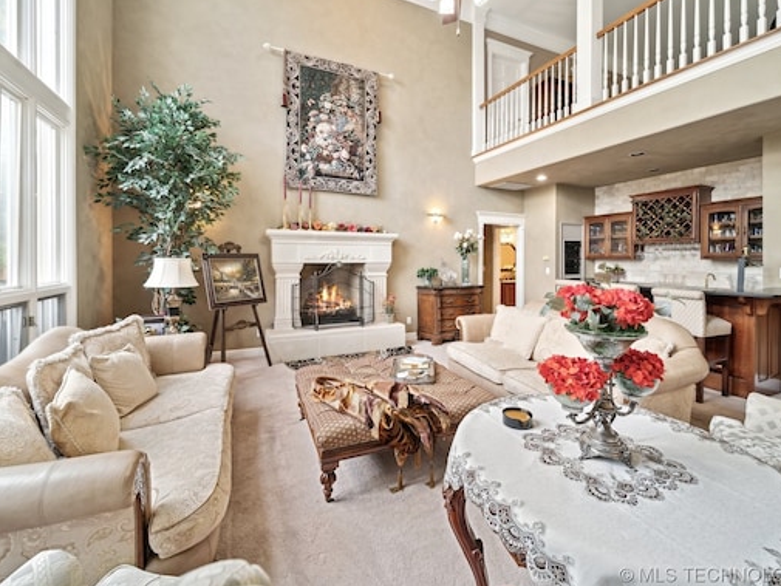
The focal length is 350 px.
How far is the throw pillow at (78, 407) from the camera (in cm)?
139.0
